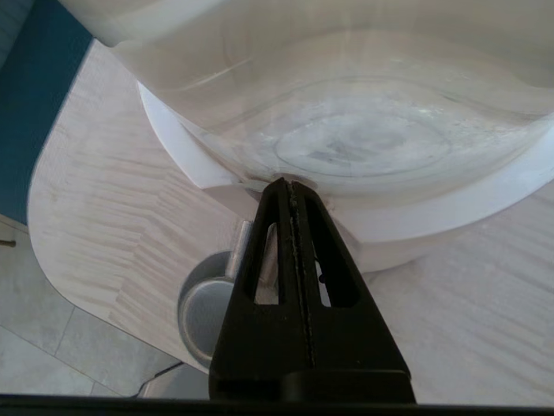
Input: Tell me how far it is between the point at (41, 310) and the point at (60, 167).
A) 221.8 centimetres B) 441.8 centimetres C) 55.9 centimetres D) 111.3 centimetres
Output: D
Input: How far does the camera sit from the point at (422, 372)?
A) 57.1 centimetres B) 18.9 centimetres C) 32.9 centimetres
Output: C
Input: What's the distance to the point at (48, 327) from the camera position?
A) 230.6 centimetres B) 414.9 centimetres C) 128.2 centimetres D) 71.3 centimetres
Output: C
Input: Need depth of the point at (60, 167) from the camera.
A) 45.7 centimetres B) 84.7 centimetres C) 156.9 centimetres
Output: A
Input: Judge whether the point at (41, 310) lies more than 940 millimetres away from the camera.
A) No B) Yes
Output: B
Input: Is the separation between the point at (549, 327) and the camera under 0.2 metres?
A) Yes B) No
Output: B
